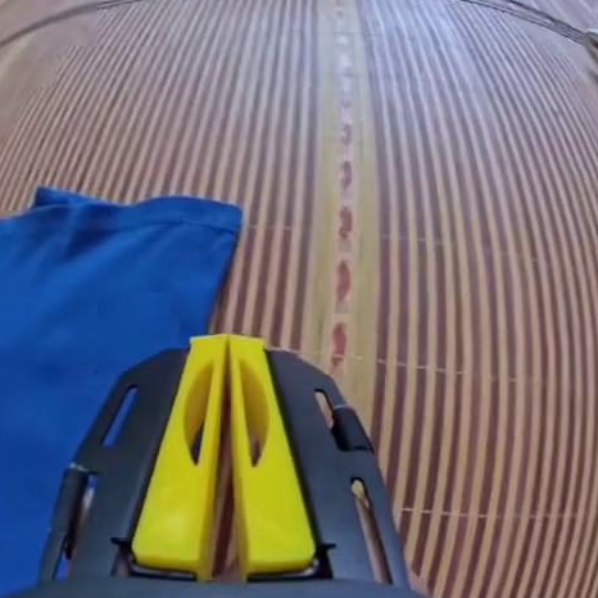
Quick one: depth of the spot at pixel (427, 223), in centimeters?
Maybe 29.8 cm.
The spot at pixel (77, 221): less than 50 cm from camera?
Yes.
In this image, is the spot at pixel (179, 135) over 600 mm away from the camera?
No.
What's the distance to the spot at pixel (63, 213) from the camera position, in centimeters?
It's about 28.6 cm away.
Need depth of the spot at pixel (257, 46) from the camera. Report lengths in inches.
Approximately 15.7 in.
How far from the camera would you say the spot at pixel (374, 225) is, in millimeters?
299 mm from the camera.
